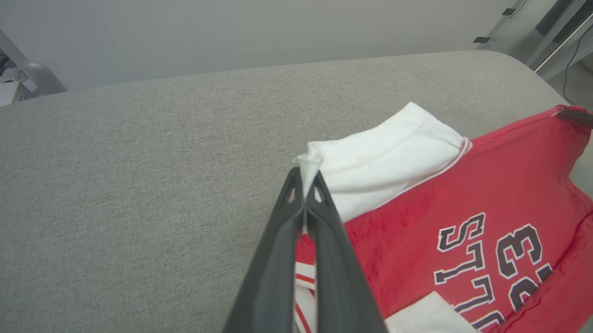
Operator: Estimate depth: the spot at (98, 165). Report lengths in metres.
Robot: around 0.225 m
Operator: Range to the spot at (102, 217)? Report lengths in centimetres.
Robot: around 20.0 cm
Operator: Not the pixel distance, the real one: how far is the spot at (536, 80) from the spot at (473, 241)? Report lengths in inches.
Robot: around 19.5 in
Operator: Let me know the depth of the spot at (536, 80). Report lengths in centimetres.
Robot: around 47.8 cm
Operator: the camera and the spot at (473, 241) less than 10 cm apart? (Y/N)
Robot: N
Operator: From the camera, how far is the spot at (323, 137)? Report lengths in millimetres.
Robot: around 280 mm
